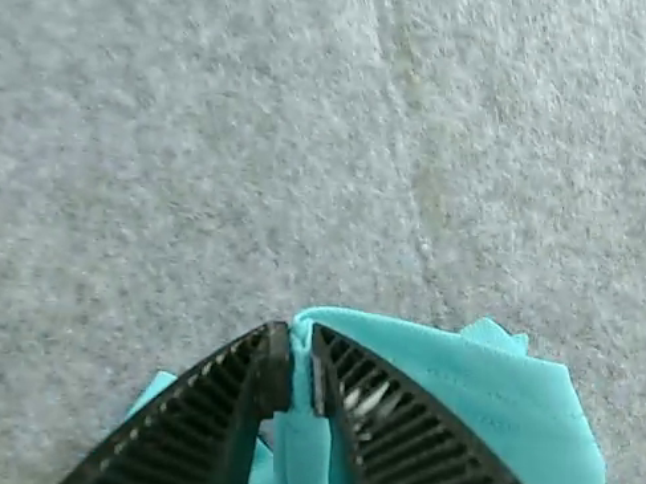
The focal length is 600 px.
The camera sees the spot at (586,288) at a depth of 21 centimeters.
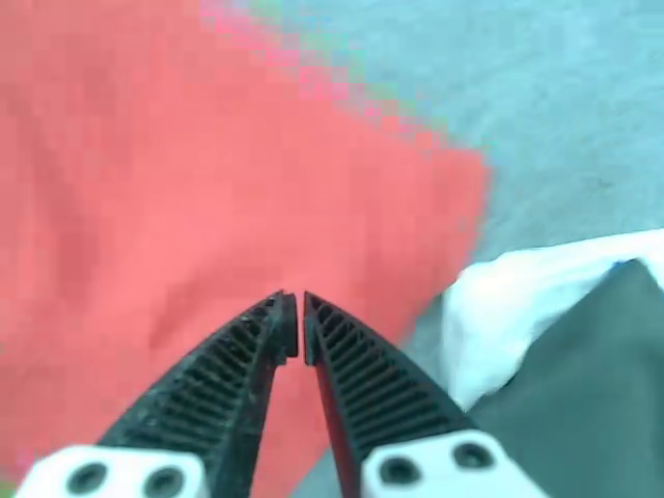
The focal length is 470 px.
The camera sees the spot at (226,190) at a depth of 19 centimeters.
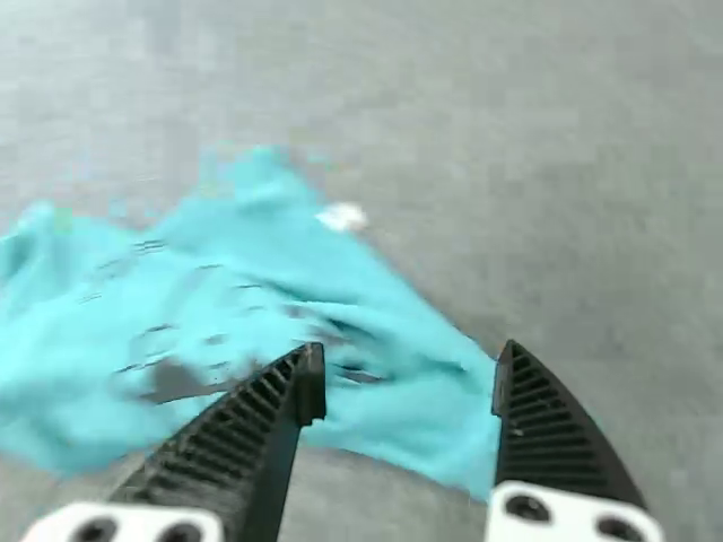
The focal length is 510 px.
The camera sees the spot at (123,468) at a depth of 28 centimeters.
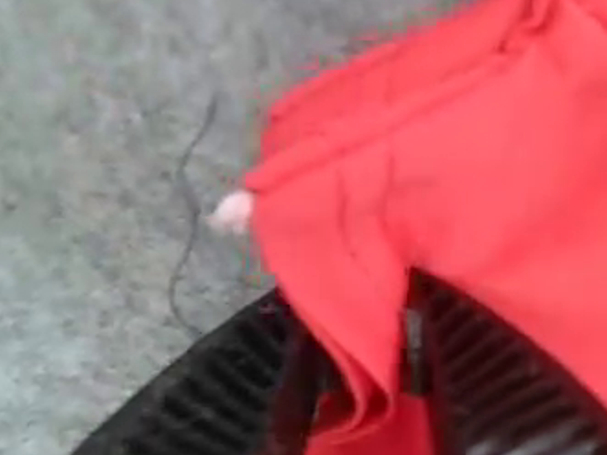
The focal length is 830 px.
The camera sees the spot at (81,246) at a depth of 12 centimeters.
